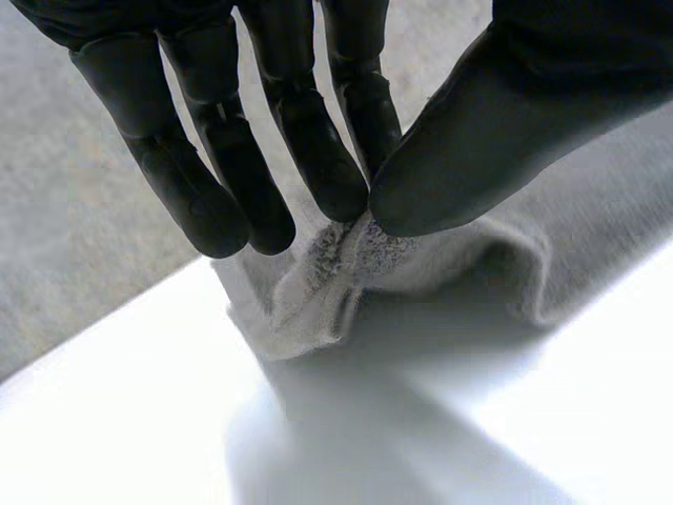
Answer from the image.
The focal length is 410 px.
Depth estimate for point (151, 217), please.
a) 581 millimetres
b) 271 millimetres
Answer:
a
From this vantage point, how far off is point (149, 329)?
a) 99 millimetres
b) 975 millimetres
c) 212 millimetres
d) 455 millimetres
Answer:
d
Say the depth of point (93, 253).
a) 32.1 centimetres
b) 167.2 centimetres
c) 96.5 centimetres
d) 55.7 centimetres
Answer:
d
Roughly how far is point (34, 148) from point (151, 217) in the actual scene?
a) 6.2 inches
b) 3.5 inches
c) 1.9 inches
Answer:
a
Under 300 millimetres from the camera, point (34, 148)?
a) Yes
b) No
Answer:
b
